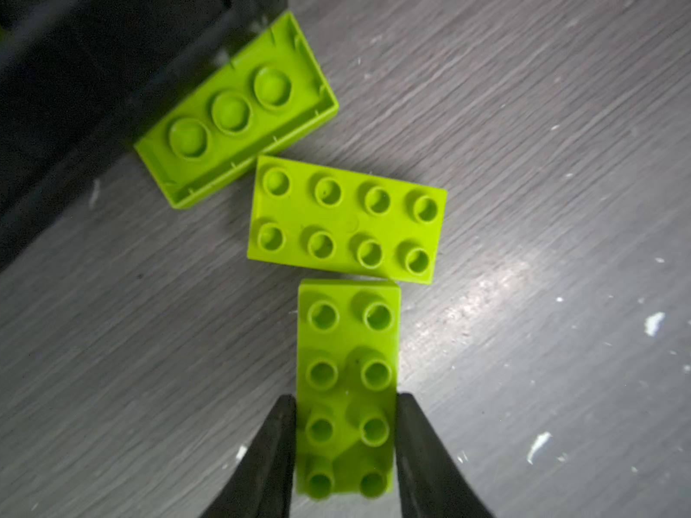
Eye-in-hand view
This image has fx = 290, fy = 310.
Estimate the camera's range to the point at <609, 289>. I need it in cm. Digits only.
13.2
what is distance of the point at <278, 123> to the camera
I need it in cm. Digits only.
9.8
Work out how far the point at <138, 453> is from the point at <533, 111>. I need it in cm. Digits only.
20.7
